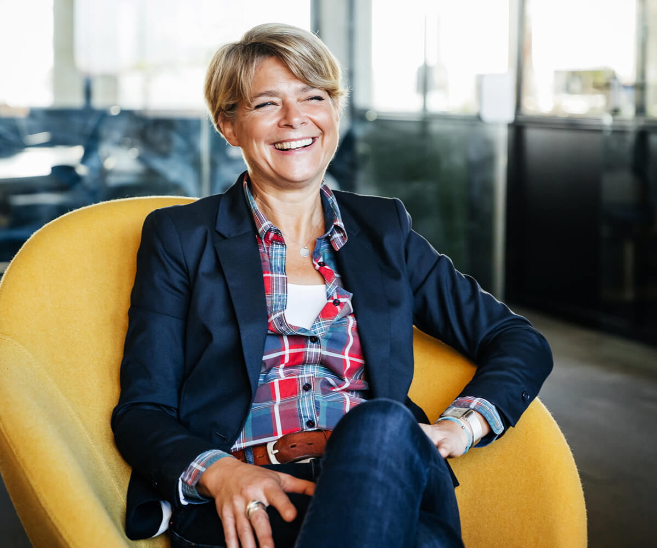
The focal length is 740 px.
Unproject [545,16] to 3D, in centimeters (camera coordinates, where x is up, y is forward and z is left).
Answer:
(155, 443, -130)

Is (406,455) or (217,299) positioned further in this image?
(217,299)

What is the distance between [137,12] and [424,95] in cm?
161

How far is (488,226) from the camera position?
4512 millimetres

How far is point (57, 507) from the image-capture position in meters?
1.03

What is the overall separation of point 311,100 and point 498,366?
63cm

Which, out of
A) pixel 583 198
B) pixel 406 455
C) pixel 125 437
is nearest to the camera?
pixel 406 455

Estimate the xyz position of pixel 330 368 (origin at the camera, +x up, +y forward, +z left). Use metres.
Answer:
(-0.18, 1.37, 0.00)

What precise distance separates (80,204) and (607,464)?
2431 millimetres

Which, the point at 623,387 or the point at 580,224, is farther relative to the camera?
the point at 580,224

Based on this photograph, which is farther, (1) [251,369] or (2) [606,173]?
(2) [606,173]

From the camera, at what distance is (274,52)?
4.61 ft

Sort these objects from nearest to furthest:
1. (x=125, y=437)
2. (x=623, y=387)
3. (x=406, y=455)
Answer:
1. (x=406, y=455)
2. (x=125, y=437)
3. (x=623, y=387)

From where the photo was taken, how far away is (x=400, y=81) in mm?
3990

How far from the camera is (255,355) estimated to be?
1293mm

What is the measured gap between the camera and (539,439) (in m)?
1.34

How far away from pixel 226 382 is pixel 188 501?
0.75ft

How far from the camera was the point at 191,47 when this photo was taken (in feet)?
11.1

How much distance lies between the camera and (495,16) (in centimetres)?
430

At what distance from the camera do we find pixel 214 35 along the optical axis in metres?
3.40

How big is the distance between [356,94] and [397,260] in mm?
2667

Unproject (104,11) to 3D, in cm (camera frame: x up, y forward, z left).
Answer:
(113, 317, 96)

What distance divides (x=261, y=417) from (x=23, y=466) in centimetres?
40
